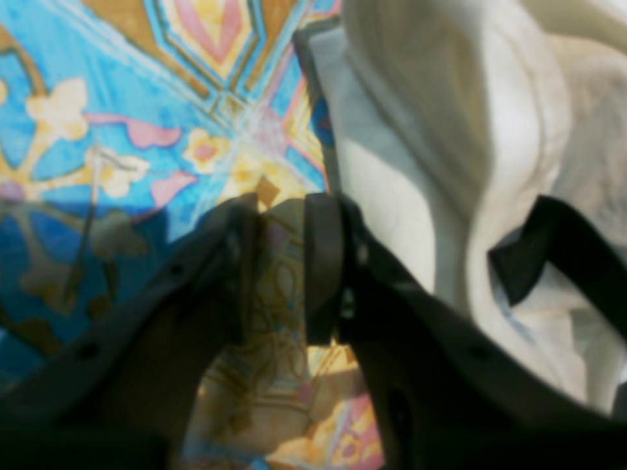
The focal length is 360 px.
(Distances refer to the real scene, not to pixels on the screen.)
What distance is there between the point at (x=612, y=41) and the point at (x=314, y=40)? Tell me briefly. It's about 15.6 cm.
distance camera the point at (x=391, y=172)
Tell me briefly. Approximately 13.6 cm.
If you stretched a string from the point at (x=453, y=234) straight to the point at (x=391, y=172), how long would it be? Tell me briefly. It comes to 3.7 cm.
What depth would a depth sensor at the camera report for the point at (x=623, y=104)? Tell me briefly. It's about 18.0 cm away.
